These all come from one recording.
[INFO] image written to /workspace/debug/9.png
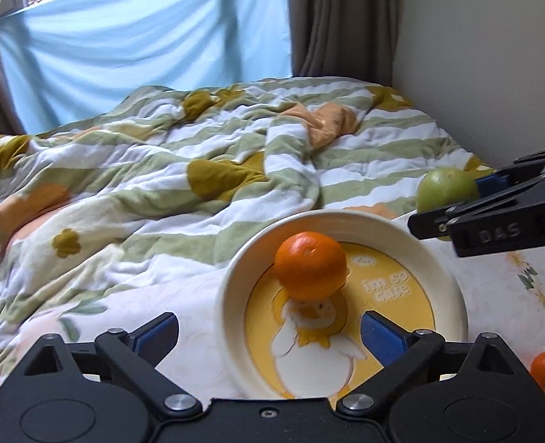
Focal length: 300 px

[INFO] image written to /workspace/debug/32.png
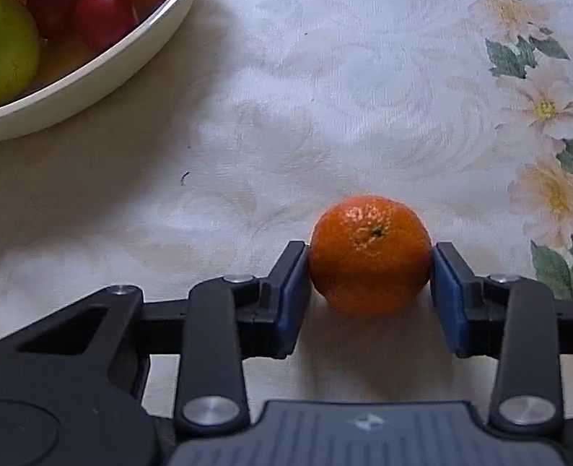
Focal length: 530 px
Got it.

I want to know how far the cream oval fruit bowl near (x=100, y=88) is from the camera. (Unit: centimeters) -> 19.8
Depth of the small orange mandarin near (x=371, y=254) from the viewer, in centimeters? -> 12.6
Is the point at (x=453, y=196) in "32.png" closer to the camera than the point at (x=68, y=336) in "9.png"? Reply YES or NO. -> YES
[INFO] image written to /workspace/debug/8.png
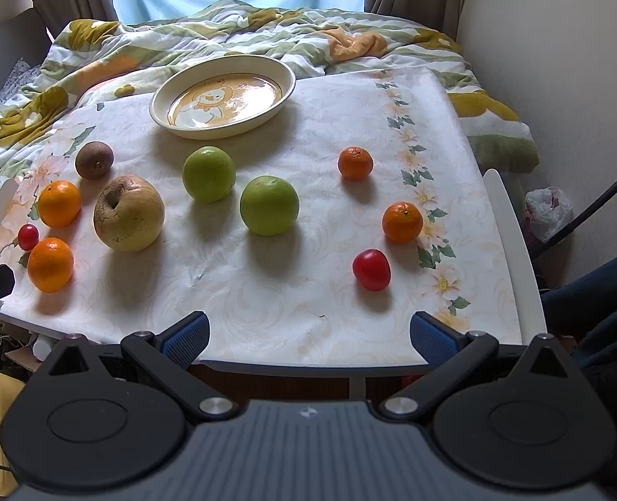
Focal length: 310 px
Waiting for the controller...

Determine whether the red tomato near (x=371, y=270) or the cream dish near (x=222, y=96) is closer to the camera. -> red tomato
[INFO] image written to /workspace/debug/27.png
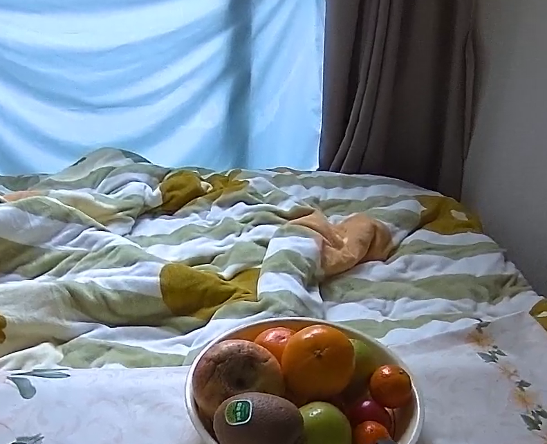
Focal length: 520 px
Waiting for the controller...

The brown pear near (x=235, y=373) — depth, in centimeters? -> 36.6
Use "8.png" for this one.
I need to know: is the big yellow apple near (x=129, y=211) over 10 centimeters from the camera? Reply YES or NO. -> YES
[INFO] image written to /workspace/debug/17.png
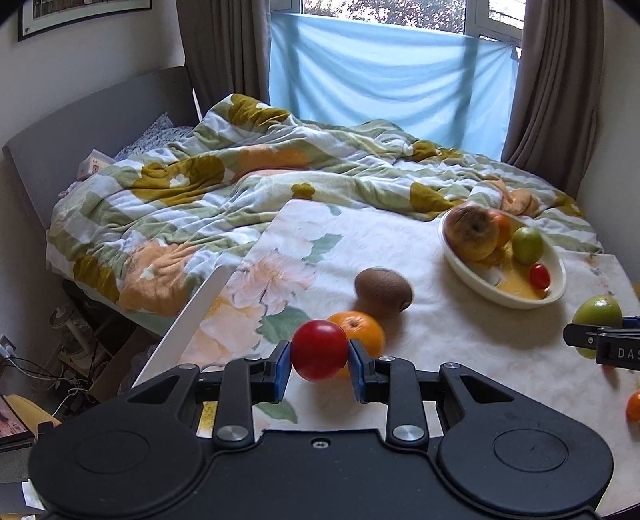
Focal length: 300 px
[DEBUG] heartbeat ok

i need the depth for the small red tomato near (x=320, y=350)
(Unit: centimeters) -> 13.1
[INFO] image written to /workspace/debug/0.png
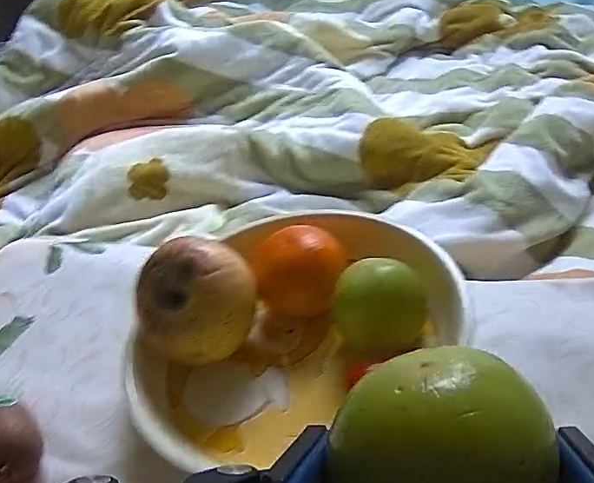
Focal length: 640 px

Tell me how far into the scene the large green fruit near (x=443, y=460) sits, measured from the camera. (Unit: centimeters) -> 10.7
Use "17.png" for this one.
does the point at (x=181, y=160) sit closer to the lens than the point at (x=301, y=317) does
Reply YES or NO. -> NO
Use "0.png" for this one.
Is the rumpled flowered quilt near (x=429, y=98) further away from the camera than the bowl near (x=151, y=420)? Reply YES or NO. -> YES
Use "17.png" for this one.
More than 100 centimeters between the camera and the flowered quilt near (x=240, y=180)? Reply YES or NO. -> NO
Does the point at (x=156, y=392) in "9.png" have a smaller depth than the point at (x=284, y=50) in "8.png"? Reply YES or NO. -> YES
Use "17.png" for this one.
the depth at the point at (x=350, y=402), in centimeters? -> 23.5
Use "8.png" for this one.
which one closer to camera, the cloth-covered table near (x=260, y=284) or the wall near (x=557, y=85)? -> cloth-covered table
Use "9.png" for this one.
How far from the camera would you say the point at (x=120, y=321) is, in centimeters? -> 23.9
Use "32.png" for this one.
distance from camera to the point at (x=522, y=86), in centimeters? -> 19.3
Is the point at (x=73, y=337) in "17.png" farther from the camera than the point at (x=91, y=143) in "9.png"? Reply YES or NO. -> YES
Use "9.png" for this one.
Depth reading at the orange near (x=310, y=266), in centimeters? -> 22.0
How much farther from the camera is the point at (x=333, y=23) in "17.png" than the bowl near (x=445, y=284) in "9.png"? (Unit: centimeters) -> 86.4
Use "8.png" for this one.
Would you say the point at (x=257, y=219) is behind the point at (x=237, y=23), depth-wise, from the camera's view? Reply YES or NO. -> NO
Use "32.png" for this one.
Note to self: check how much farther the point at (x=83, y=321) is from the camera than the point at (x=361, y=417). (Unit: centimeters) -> 3.0
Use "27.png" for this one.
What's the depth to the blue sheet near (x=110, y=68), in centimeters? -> 146.5
